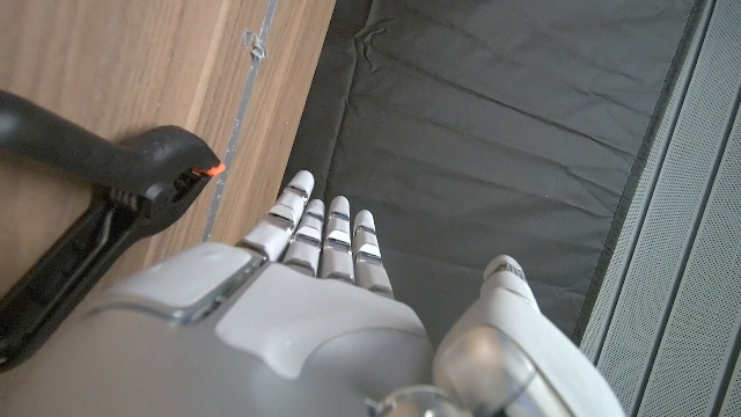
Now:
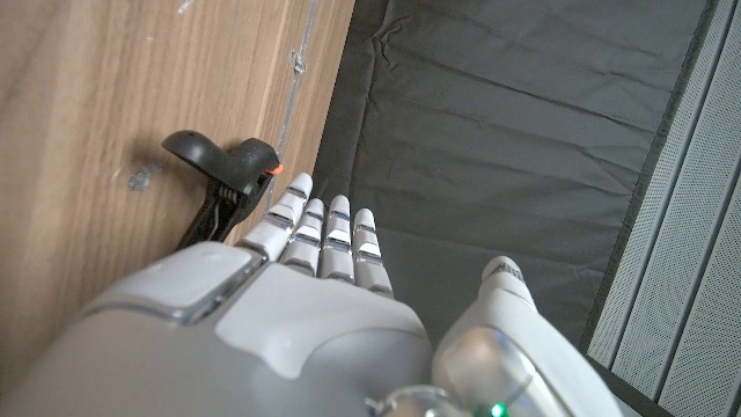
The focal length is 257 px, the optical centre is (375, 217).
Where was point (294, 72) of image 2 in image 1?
[251, 57]
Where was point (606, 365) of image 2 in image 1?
hidden
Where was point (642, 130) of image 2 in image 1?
[623, 152]
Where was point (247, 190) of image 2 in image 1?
[151, 193]
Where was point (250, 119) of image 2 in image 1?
[177, 103]
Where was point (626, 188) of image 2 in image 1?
[608, 210]
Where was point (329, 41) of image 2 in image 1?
[303, 32]
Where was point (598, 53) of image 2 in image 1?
[582, 73]
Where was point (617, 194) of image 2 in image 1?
[599, 215]
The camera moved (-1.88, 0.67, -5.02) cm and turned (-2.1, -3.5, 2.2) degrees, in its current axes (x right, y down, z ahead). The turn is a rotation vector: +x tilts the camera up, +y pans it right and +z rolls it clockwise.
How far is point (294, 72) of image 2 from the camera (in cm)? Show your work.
In image 1: (251, 57)
Lens distortion: small, but non-square pixels can throw off triangulation
Estimated depth ≈ 33.3 cm
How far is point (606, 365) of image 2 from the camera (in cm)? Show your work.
In image 1: hidden, so can't triangulate
Estimated depth ≈ 121.1 cm
